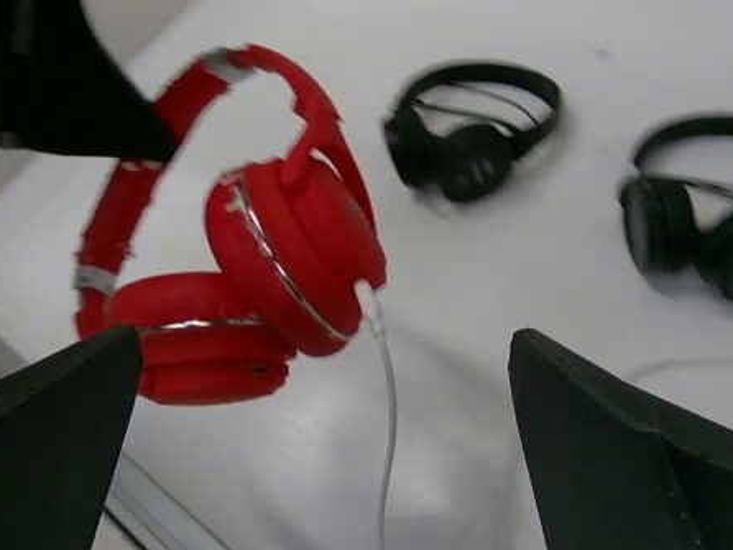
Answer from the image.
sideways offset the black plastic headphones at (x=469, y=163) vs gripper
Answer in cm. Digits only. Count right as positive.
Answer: 10.4
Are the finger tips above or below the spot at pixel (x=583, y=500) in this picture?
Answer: above
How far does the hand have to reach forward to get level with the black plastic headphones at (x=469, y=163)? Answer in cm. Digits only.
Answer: 32.0
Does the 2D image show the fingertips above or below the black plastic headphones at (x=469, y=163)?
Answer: below
